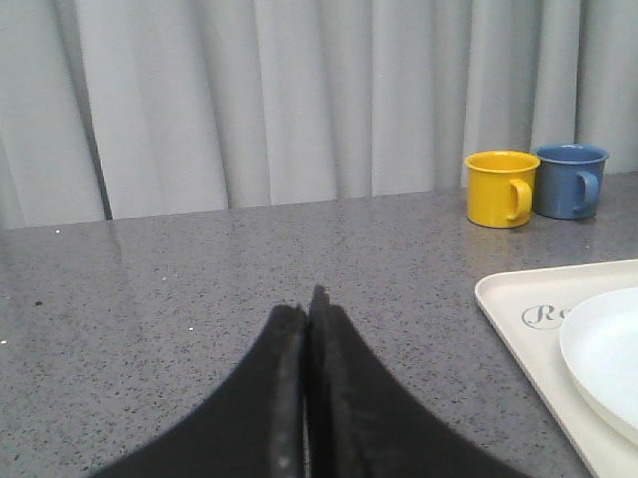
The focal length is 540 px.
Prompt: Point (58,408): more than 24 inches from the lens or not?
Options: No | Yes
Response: No

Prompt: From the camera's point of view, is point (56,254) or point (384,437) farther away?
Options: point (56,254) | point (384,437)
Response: point (56,254)

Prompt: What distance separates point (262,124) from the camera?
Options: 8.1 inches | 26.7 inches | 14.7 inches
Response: 26.7 inches

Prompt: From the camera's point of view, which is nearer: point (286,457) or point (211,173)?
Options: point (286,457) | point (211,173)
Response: point (286,457)

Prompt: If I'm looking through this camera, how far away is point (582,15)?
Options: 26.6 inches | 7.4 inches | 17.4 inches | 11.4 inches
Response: 26.6 inches

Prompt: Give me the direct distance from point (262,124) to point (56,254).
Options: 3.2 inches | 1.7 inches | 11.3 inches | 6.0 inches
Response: 11.3 inches

